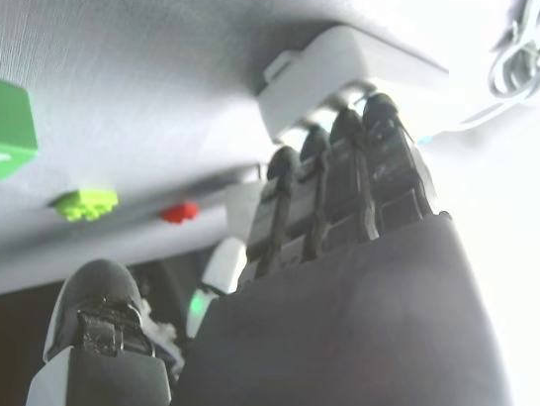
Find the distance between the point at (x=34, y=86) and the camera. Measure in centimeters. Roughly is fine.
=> 13 cm.
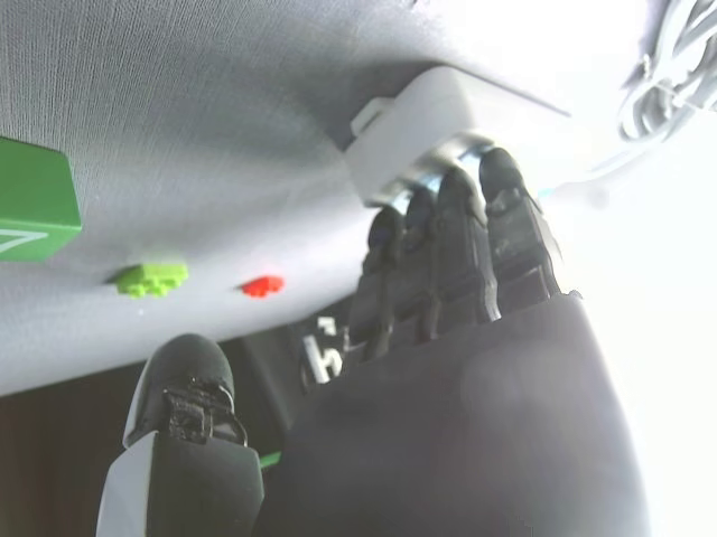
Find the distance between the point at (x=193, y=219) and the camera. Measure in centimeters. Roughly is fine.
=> 20 cm.
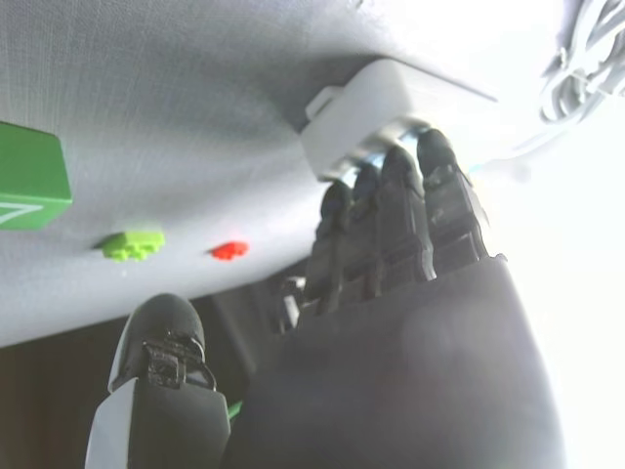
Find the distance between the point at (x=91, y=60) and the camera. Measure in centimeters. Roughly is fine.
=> 10 cm.
